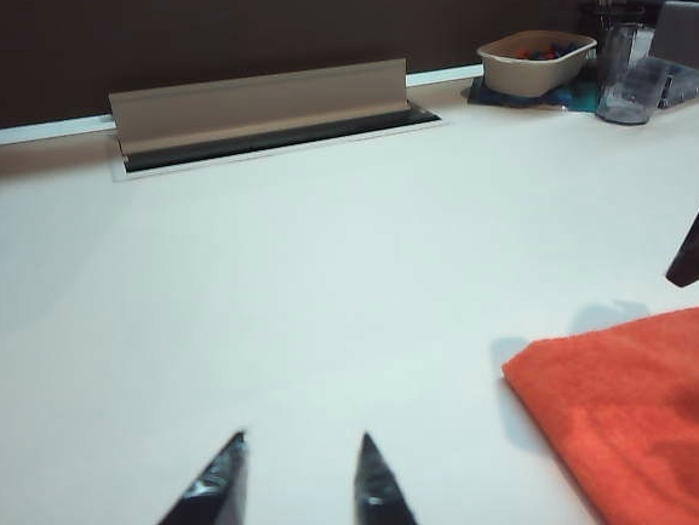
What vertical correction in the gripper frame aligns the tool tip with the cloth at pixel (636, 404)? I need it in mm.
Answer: down by 131 millimetres
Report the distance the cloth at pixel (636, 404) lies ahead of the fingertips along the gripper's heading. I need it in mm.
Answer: 140 millimetres
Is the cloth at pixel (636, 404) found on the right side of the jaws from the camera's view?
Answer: yes
